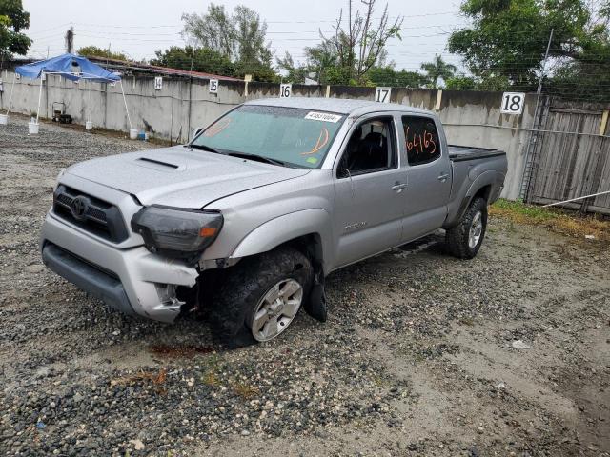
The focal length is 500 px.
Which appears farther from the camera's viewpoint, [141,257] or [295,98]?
[295,98]

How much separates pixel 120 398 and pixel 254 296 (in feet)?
3.28

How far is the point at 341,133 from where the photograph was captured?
3990 millimetres

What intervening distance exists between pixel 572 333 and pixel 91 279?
403 centimetres

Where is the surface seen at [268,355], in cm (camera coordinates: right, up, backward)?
(-26, -89, -348)

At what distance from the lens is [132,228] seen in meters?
2.96

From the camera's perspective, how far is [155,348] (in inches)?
135

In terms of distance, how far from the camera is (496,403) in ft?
10.7

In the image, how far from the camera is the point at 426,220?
5098 mm

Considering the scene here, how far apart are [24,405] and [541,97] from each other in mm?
9738

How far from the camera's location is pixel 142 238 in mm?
2953

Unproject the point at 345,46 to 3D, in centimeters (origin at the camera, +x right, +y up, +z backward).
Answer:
(132, 597, -1627)

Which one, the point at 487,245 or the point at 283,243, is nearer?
the point at 283,243

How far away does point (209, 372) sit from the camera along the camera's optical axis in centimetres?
321

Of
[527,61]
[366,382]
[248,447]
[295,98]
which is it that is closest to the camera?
[248,447]

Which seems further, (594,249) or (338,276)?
(594,249)

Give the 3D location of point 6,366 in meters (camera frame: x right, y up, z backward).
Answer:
(-1.86, -0.86, -3.10)

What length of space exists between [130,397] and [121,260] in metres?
0.81

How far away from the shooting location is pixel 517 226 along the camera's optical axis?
8516 millimetres

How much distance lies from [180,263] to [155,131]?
15.8 m

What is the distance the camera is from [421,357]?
3.74 meters

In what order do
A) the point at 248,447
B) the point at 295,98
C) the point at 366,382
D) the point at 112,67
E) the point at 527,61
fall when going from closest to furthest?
the point at 248,447, the point at 366,382, the point at 295,98, the point at 527,61, the point at 112,67

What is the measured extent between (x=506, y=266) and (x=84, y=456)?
5.27 m
